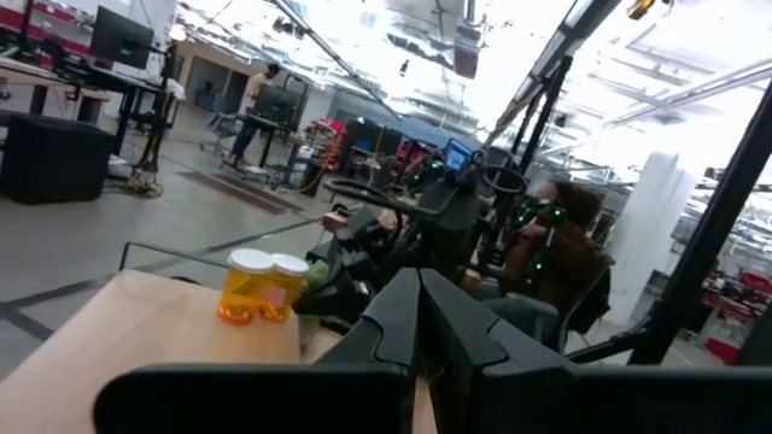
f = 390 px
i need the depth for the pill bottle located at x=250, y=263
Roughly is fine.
41 centimeters
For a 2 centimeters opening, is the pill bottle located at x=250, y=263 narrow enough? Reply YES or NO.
NO
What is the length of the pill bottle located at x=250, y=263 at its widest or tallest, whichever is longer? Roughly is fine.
8 centimeters
